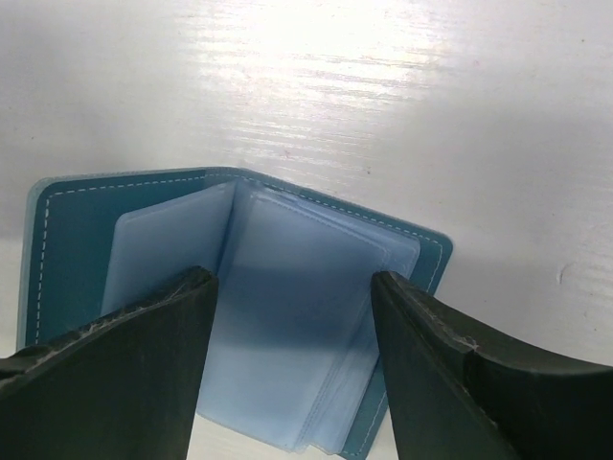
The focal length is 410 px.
Prompt: The point at 459,261 from the point at 354,154, distance (metres)?
Response: About 0.054 m

Prompt: nearer the camera? the point at 602,126 or the point at 341,394
Response: The point at 602,126

Prompt: Which is nearer to us in this shot, the point at 23,145 or the point at 354,154?
Response: The point at 354,154

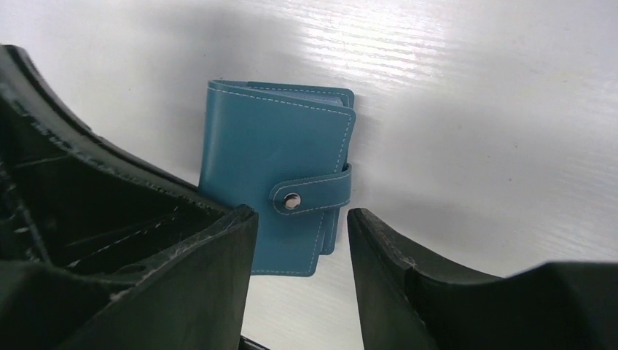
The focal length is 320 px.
Prompt: The point at 399,138 from the point at 197,34, distance (metres)?
Response: About 0.149 m

Prompt: nearer the camera? the point at 399,138 or the point at 168,163
Response: The point at 399,138

Prompt: Which is nearer to us in this shot, the point at 221,127 or the point at 197,34?
Response: The point at 221,127

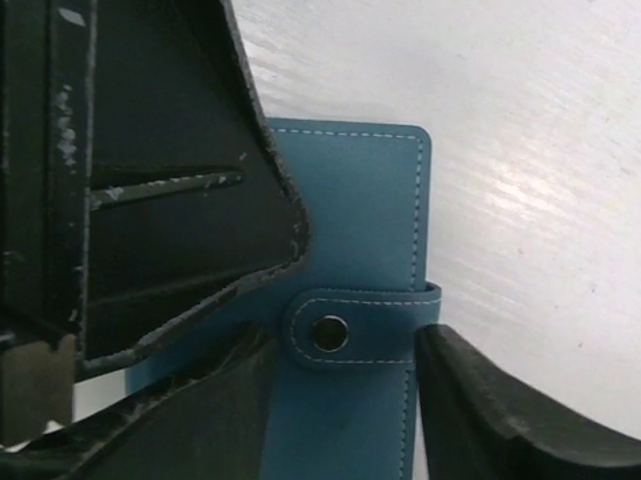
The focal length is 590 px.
Prompt: The point at 396,327 from the point at 396,452, distance (metres)?
Response: About 0.037 m

